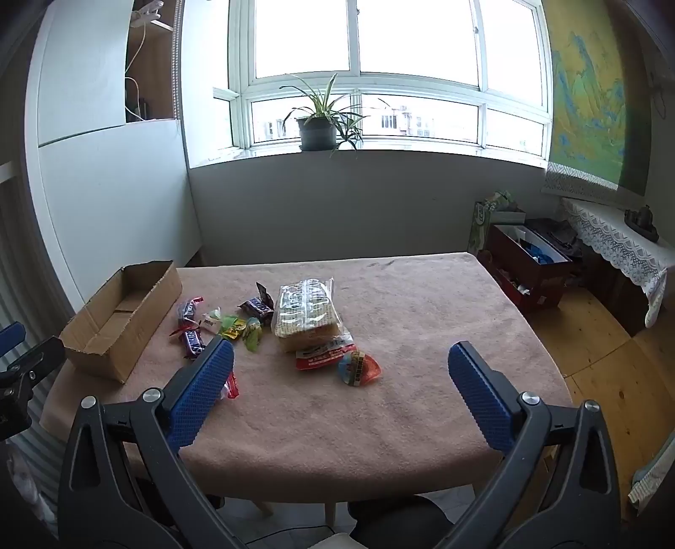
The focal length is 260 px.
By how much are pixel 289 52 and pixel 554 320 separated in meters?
1.911

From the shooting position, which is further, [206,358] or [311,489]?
[311,489]

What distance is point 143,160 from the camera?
0.553m

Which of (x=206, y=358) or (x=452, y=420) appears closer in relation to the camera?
(x=206, y=358)

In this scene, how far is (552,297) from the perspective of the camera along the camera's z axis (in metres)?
0.662

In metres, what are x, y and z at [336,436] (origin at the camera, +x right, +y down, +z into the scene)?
(-0.002, 0.171, 0.223)

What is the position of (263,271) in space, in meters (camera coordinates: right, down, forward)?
(-0.152, 0.008, 0.513)

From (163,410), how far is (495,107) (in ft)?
6.817

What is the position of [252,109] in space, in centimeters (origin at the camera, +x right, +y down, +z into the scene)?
(-54.4, -100.1, 136.9)

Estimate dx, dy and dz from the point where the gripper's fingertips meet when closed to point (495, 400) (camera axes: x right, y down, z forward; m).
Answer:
(0.049, 0.006, -0.066)

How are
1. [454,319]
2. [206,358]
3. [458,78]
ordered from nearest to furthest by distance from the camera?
[206,358]
[454,319]
[458,78]

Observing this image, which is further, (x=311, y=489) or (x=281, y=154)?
(x=281, y=154)

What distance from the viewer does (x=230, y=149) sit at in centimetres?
132.2

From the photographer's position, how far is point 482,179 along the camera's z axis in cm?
87.8

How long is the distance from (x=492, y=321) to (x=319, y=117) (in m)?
0.766

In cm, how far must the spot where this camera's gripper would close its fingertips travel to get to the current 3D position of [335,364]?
19.8

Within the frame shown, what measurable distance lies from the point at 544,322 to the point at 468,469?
71.2cm

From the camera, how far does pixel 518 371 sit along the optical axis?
258 millimetres

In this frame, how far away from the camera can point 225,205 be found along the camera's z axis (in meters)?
0.896

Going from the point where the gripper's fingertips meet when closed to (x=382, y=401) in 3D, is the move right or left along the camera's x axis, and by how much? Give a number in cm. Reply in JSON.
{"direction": "right", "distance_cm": 4.7}

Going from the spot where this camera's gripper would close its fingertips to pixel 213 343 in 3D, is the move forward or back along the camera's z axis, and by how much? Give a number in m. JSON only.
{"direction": "back", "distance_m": 0.033}

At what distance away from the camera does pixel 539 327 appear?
2.066ft

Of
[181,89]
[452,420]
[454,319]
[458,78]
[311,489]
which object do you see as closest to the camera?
[311,489]

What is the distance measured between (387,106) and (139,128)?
54.60 inches

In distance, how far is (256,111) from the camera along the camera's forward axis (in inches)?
54.33

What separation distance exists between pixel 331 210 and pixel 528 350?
77.9cm

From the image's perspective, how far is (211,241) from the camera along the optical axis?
96.4 centimetres
